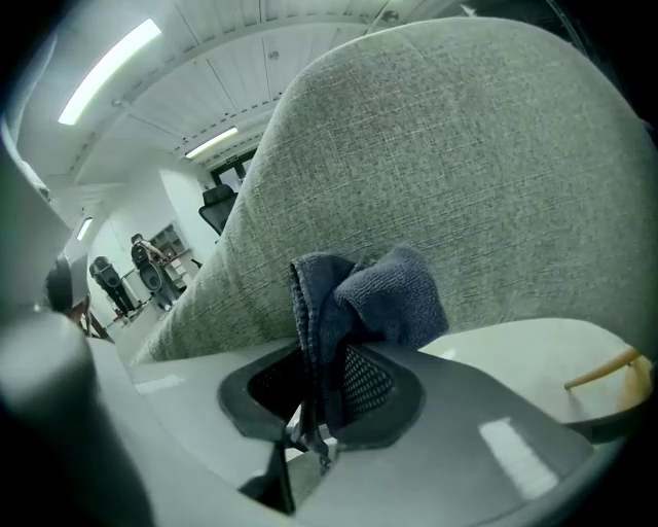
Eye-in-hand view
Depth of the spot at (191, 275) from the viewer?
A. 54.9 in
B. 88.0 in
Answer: B
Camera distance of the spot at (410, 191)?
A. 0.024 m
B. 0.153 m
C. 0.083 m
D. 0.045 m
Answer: C
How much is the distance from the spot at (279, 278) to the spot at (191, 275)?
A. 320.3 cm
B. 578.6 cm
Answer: A
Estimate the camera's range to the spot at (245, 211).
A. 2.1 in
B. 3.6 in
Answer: B
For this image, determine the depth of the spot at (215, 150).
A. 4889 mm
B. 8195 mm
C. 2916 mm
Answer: C
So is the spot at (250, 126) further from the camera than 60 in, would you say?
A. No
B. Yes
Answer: B
